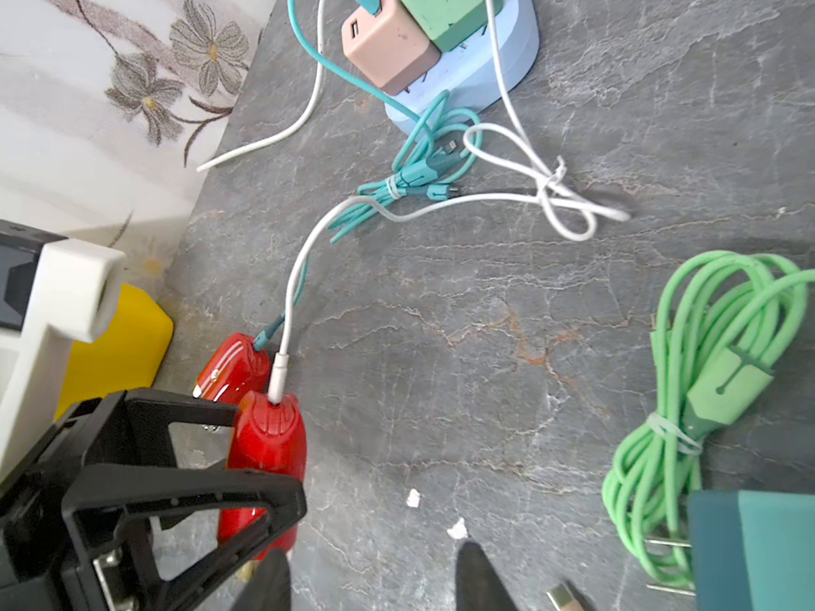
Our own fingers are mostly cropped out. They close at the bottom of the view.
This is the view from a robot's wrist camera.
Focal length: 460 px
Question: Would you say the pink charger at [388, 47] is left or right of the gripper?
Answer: right

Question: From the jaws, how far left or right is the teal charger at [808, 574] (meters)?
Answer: right by 0.109

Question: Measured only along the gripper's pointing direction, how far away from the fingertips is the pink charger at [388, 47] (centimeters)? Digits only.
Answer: 23.6

